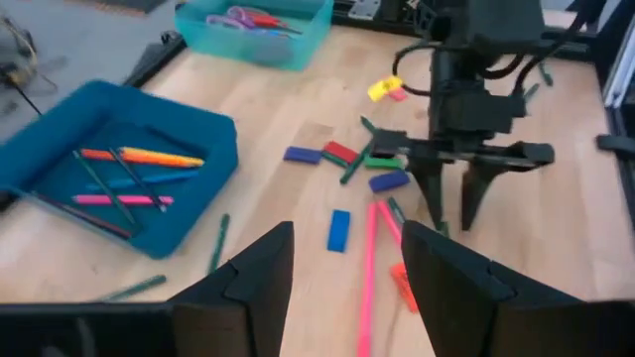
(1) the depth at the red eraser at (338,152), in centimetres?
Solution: 44.1 cm
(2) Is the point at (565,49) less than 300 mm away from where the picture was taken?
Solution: Nope
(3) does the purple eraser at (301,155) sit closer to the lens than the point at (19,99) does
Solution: Yep
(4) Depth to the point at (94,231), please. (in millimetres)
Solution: 385 mm
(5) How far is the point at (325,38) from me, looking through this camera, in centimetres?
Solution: 63.0 cm
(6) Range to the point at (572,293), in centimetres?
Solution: 32.4 cm
